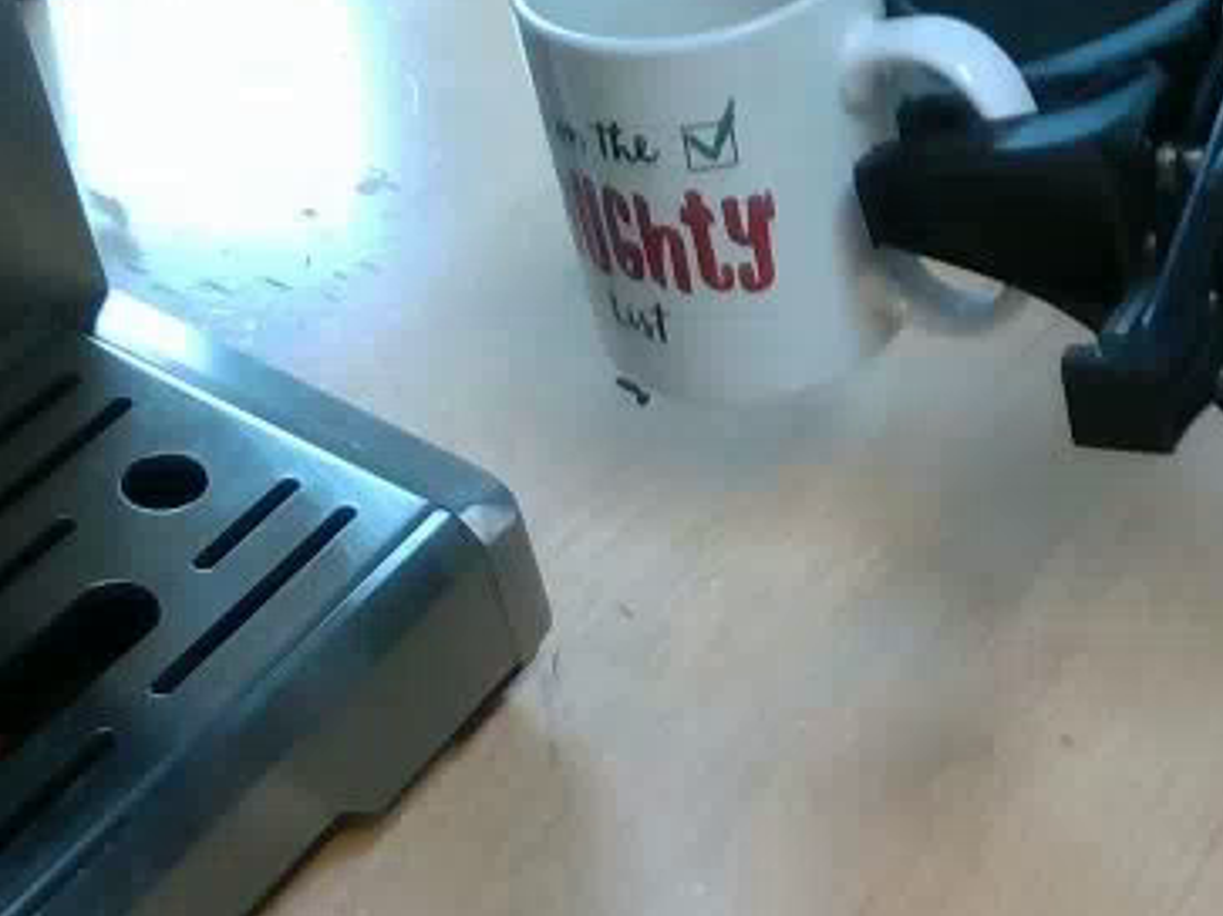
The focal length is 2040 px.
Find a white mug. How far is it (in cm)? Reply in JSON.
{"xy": [712, 45], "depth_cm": 40.8}
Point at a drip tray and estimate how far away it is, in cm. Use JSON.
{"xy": [1, 722], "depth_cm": 41.8}
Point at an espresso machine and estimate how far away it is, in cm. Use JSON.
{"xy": [55, 611], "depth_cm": 43.3}
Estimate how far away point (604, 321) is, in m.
0.485
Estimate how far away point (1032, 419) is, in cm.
59.0
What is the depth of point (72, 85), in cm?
65.1
